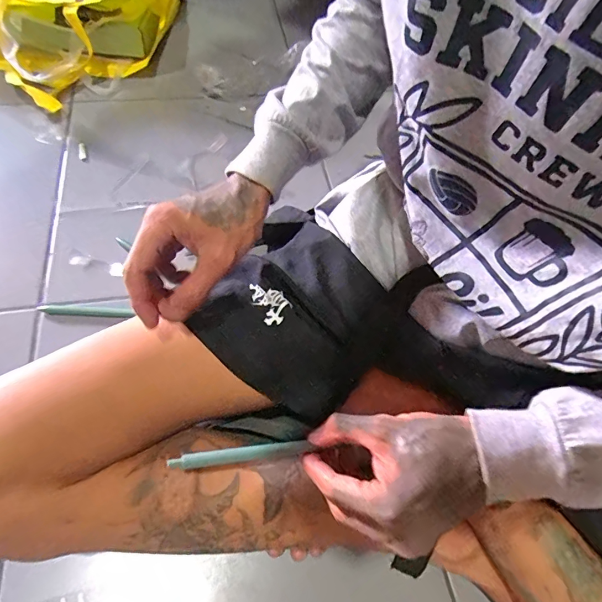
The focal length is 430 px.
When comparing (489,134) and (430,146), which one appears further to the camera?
(430,146)

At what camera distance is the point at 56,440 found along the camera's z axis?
0.326 meters

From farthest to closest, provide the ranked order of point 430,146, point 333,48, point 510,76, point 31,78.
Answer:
point 31,78, point 333,48, point 430,146, point 510,76

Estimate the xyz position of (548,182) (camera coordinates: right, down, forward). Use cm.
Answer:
(14.1, -6.8, 24.1)

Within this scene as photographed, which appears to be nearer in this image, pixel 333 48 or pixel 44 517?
pixel 44 517

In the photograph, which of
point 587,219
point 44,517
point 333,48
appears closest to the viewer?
point 587,219

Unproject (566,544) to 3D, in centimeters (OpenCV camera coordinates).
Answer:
(19.7, 18.0, 33.0)

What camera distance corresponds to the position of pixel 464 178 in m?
0.283

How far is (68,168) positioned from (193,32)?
0.464 m

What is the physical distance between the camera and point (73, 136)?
66.6cm

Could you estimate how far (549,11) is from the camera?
0.599 feet

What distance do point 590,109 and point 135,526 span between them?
394 mm

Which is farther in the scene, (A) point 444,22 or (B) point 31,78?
(B) point 31,78

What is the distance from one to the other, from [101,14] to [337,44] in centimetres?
55.1

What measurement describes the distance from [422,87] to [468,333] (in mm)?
206

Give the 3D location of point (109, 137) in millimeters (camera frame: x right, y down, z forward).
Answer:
(-318, -273, 690)

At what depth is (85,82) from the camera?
72.1 centimetres

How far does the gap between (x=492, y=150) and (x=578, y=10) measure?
85mm

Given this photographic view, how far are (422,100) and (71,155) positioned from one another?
0.583 m

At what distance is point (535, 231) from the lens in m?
0.281

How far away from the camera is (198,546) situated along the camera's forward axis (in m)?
0.352

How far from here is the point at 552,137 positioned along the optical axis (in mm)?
220

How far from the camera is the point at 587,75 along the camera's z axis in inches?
7.41
